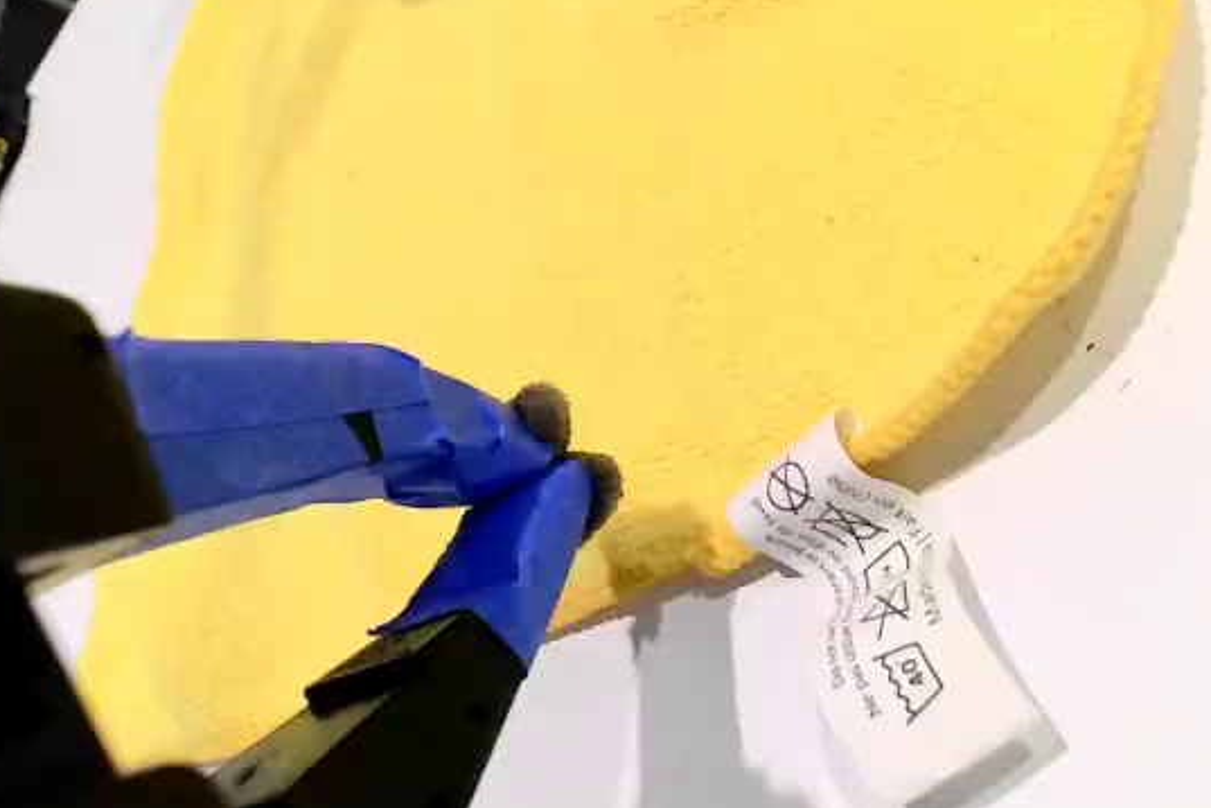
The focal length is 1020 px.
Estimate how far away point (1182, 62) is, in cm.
13.0
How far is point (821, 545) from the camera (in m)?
0.144
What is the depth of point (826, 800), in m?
0.137
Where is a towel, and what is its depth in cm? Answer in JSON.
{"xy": [727, 132], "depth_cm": 17.5}
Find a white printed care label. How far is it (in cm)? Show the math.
Location: (921, 698)
Edges: (796, 443), (960, 770)
Size in pixels = sqrt((960 - 796)^2 + (770 - 443)^2) = 366 px
True size ≈ 4.5 cm
Distance = focal length * true size / size in pixels = 1020 * 4.5 / 366 = 12.5 cm
